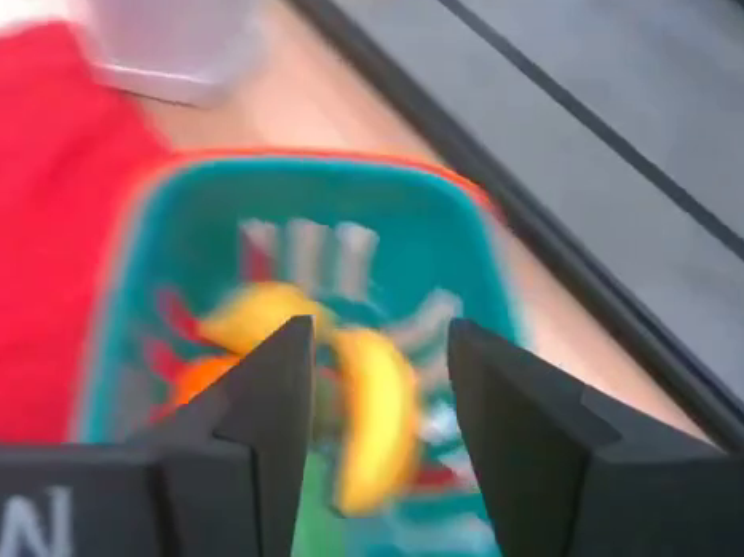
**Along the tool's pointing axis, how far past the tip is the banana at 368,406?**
118 mm.

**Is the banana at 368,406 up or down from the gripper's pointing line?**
Down.

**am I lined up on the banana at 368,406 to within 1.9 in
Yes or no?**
No.

